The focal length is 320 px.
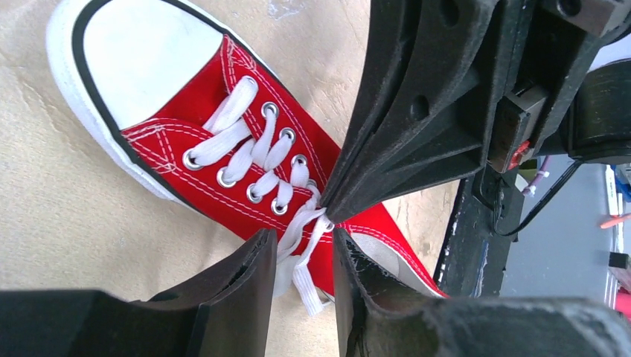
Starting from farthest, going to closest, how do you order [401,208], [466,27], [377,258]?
[401,208] → [377,258] → [466,27]

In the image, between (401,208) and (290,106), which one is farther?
(401,208)

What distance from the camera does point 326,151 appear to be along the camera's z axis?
184 millimetres

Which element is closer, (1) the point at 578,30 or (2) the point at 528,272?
(1) the point at 578,30

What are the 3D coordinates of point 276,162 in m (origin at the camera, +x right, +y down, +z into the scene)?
(-0.023, -0.010, 0.165)

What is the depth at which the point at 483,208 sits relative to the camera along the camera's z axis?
0.356 metres

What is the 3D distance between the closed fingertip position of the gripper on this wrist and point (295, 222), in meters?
0.019

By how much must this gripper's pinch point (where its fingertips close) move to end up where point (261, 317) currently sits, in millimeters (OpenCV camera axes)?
(-13, 23, -34)

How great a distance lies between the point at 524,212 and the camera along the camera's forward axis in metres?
0.413

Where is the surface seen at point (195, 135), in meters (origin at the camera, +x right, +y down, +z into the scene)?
(-0.054, -0.020, 0.138)

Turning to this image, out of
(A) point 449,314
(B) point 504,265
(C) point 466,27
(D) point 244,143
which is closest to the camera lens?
(A) point 449,314

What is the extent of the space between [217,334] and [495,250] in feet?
1.227

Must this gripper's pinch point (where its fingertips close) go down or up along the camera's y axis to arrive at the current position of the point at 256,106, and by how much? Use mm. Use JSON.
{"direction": "up", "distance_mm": 62}

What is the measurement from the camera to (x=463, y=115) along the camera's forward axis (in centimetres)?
13.1

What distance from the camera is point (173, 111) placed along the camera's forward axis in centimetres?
13.4

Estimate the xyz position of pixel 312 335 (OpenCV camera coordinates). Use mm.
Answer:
(-6, 109, 224)

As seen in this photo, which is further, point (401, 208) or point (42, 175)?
point (401, 208)

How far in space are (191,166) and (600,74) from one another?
35.6 centimetres

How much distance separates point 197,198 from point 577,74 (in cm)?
15.1

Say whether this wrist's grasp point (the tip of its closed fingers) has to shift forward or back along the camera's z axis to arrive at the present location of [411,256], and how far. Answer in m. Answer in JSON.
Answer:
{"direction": "forward", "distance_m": 0.055}

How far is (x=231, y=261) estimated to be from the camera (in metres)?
0.098

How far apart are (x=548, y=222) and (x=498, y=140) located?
0.425 metres

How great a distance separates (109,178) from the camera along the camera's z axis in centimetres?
15.6

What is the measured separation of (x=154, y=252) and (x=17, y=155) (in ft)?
0.236

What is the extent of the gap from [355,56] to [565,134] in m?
0.232

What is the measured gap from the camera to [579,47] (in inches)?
3.61

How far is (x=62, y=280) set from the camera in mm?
145
